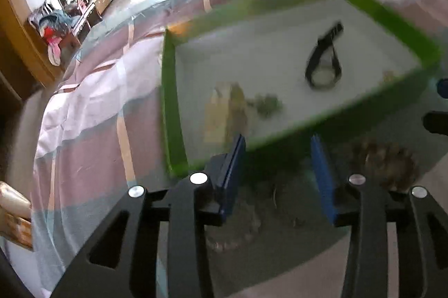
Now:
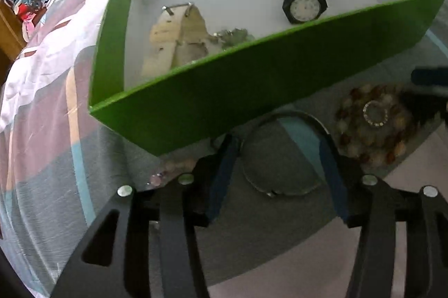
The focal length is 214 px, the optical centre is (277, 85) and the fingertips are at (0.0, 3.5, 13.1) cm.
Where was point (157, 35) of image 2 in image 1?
[211, 112]
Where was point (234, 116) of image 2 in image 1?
[269, 170]
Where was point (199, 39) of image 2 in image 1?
[240, 107]
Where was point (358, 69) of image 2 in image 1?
[369, 127]
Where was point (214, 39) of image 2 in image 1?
[250, 103]
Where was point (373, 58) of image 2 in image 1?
[382, 114]
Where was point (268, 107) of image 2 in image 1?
[294, 160]
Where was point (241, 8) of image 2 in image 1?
[270, 73]
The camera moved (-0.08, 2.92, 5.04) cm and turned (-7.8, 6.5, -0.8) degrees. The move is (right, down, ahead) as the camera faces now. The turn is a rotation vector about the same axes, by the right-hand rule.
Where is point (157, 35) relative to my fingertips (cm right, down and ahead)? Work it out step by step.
Same point in image 1: (211, 112)
Lens distortion: too large to triangulate
Depth ≈ 11.4 cm
Right of the camera ≈ -7.4 cm
Down from the camera ≈ -3.1 cm
Offset = (right, down, depth) - fingertips = (-7.4, -3.1, 11.4) - (0.0, 3.5, 13.1) = (-7.4, -6.6, -1.7) cm
Between the fingers? no
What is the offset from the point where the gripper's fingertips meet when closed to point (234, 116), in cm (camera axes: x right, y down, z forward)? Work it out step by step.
Same point in image 1: (269, 170)
Lens distortion: too large to triangulate
Depth ≈ 13.0 cm
Right of the camera = (x - centre x) · depth / focal length = (234 - 277) · 13.0 / 214 = -2.6 cm
Down from the camera = (y - centre y) · depth / focal length = (116 - 85) · 13.0 / 214 = 1.9 cm
Offset = (right, down, depth) - fingertips = (-2.6, 1.9, 13.0) - (0.0, 3.5, 13.1) = (-2.6, -1.6, -0.1) cm
Between the fingers? maybe
